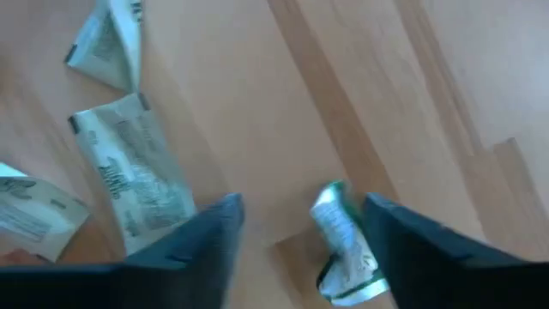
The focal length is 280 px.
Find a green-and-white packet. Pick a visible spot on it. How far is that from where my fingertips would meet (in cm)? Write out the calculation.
Where the fingertips would meet: at (306, 203), depth ≈ 10.9 cm
Green-and-white packet: at (104, 56), depth ≈ 9.4 cm
Forward = object depth − fingertip depth = 9.4 − 10.9 = -1.5 cm
Right of the fingertips ≈ -7.0 cm
Down from the fingertips ≈ -5.2 cm
Total distance = √(forward² + right² + down²) = √((-1.5)² + (-7.0)² + (-5.2)²) = 8.8 cm
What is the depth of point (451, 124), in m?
0.11
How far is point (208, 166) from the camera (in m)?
0.10
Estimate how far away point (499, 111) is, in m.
0.11
